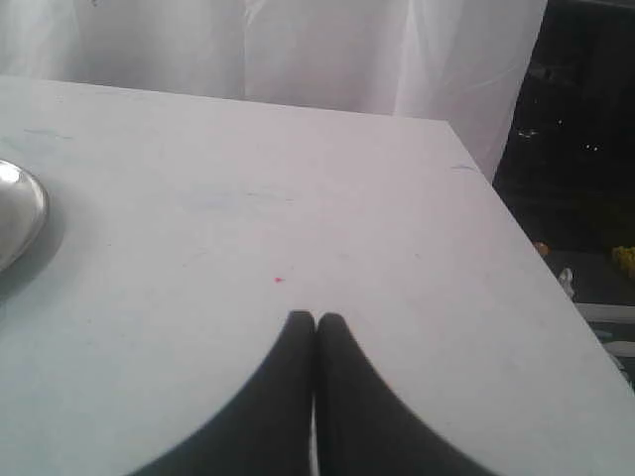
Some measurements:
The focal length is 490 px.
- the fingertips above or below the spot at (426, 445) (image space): above
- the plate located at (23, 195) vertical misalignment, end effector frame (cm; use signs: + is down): 6.7
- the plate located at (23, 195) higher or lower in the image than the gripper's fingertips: higher
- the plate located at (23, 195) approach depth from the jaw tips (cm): 32.1
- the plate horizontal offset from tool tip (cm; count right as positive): -25.8
